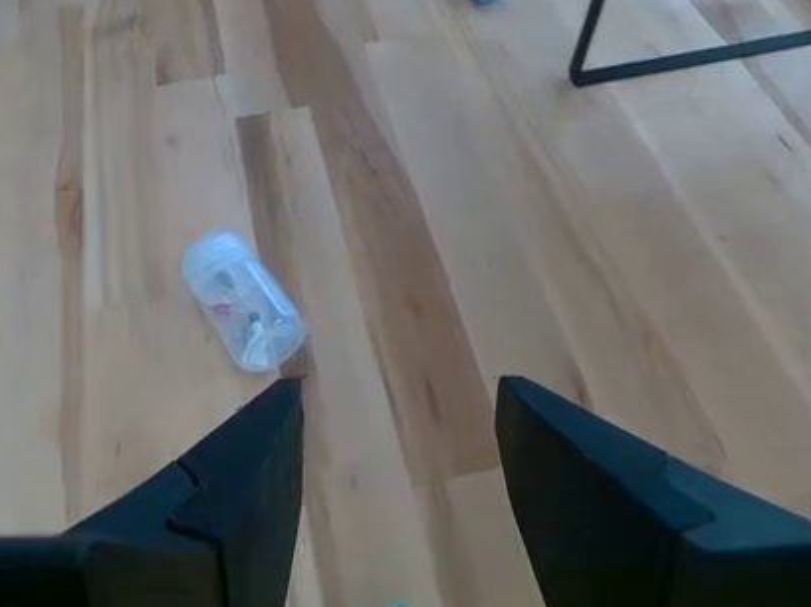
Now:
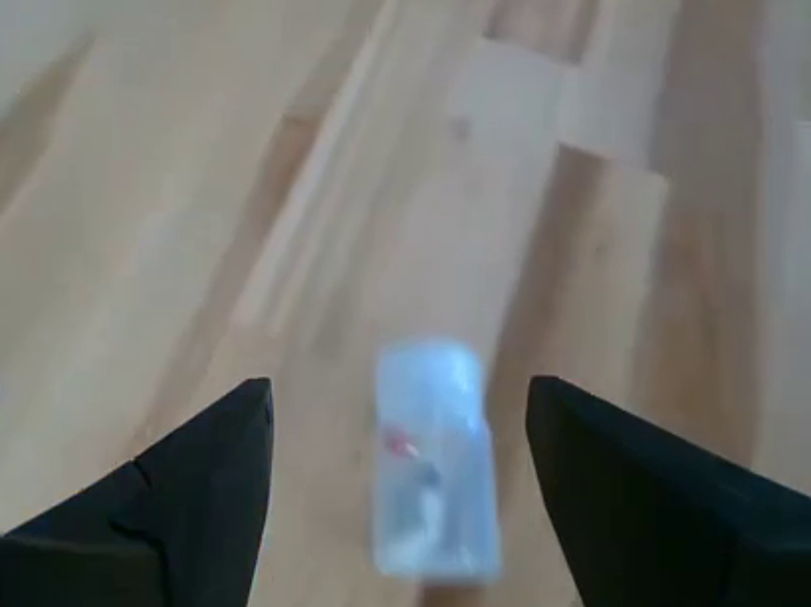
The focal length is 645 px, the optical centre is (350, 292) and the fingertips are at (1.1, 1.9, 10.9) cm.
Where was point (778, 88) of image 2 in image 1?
[343, 32]
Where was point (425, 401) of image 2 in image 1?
[222, 273]
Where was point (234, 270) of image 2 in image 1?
[71, 282]
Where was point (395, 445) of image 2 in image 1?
[223, 311]
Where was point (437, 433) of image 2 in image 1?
[245, 292]
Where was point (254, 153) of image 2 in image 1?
[46, 216]
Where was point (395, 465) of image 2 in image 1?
[229, 322]
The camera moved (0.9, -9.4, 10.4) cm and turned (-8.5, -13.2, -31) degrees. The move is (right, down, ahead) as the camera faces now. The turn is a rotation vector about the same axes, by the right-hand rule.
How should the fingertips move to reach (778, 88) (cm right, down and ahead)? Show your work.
In image 1: (343, 32)
Lens distortion: small
With the camera's turn undone = (343, 32) rotated by (8.5, 13.2, 31) degrees = (674, -19)
Parallax in y = -19 - 88 = -107 px
Pixels from centre = -19 - 292 = -311 px
Depth = (focal length · move down - pixels from centre · move ahead) / parallax = (645 · (-9.4) - (-311) · 10.4) / (-107) = (-6063 - (-3234.4)) / (-107) = -2828.6 / (-107) = 26.4 cm
Right of the camera ≈ 17.8 cm
Down from the camera ≈ -8.5 cm
Offset = (right, down, depth) - fingertips = (17.8, -8.5, 26.4) - (1.1, 1.9, 10.9) = (16.7, -10.4, 15.5) cm
If I closed now, would that point be between the fingertips? no
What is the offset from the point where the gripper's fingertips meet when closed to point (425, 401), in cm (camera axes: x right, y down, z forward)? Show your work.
In image 1: (222, 273)
Lens distortion: small
With the camera's turn undone = (222, 273) rotated by (8.5, 13.2, 31) degrees = (418, 157)
Parallax in y = 157 - 401 = -244 px
Pixels from centre = 157 - 292 = -135 px
Depth = (focal length · move down - pixels from centre · move ahead) / parallax = (645 · (-9.4) - (-135) · 10.4) / (-244) = (-6063 - (-1404)) / (-244) = -4659 / (-244) = 19.1 cm
Right of the camera = (x - centre x) · depth / focal length = (425 - 350) · 19.1 / 645 = 2.2 cm
Down from the camera = (y - centre y) · depth / focal length = (401 - 292) · 19.1 / 645 = 3.2 cm
Offset = (right, down, depth) - fingertips = (2.2, 3.2, 19.1) - (1.1, 1.9, 10.9) = (1.1, 1.3, 8.2) cm
If I closed now, would that point be between the fingertips? no
